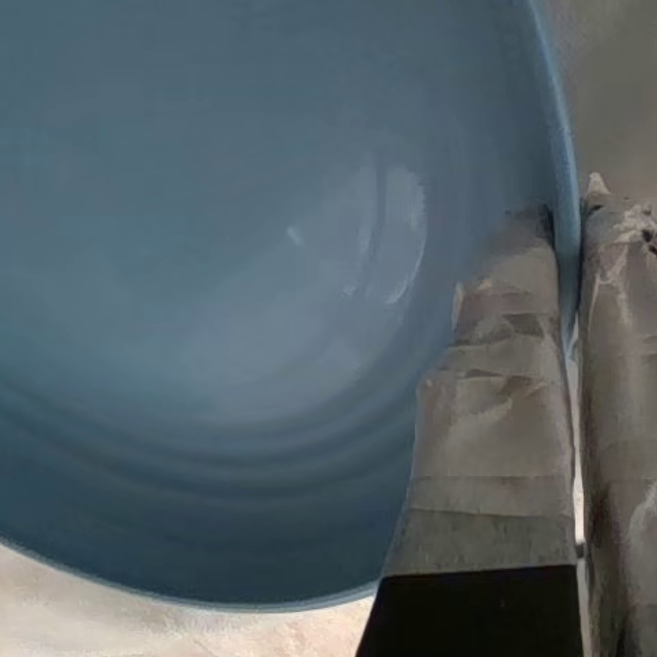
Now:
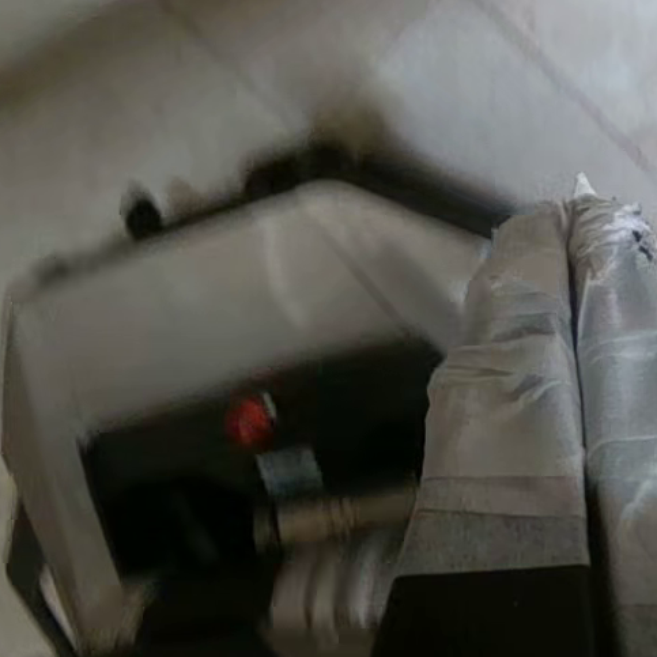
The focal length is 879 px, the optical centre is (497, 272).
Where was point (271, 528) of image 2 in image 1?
out of view
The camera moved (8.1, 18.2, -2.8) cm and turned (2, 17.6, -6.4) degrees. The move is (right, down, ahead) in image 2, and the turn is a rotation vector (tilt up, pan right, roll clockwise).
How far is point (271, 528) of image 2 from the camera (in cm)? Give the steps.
Same point in image 1: out of view, so can't triangulate
Depth ~ 56.6 cm
